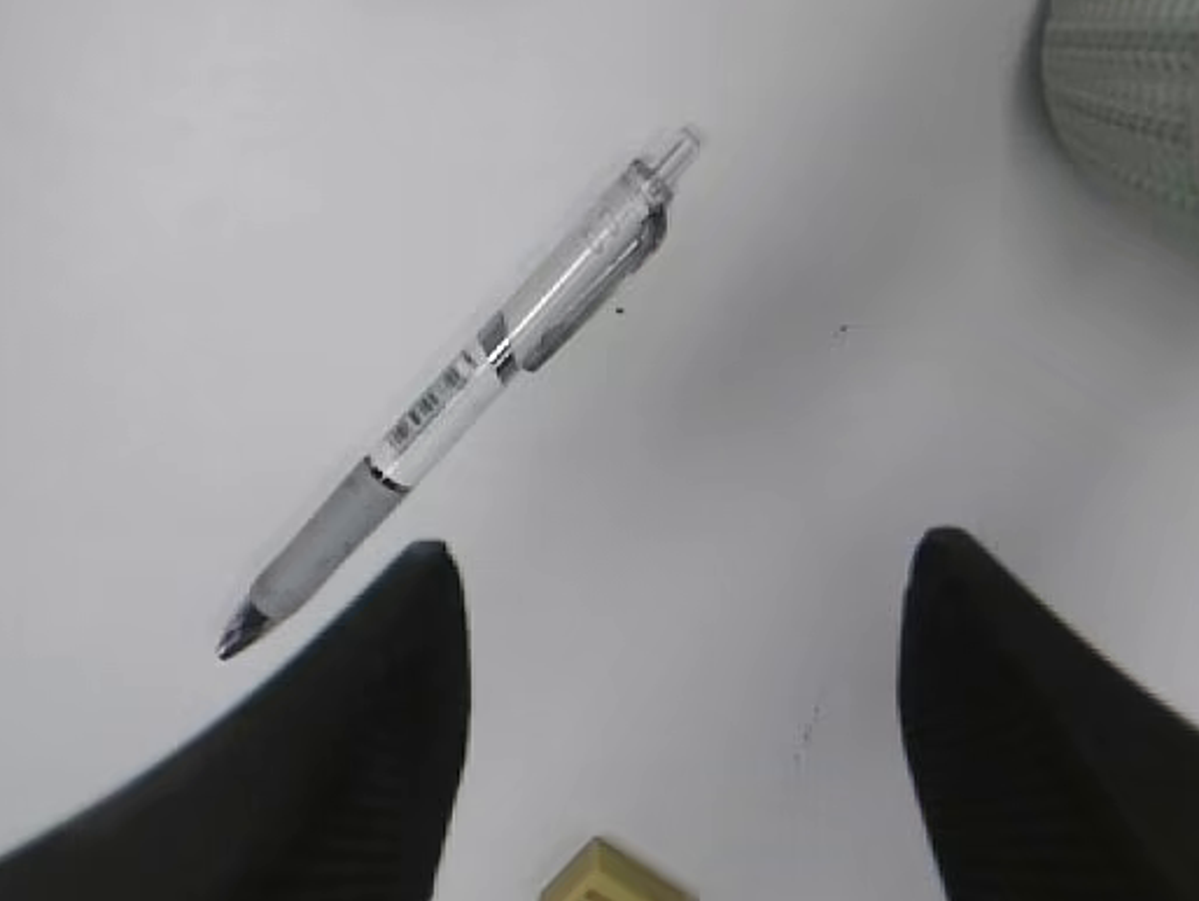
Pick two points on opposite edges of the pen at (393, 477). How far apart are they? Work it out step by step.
True size ~ 14.8 cm
Opposite edges: (228, 657), (699, 146)
Apparent size = sqrt((699 - 228)**2 + (657 - 146)**2) = 695 px
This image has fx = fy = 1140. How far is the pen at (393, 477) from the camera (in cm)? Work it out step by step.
Distance = focal length * true size / apparent size = 1140 * 14.8 / 695 = 24.3 cm
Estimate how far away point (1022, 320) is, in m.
0.253
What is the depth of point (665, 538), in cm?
25.7
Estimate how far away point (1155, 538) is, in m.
0.275
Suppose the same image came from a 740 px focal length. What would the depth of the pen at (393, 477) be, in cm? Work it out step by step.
Distance = focal length * true size / apparent size = 740 * 14.8 / 695 = 15.8 cm
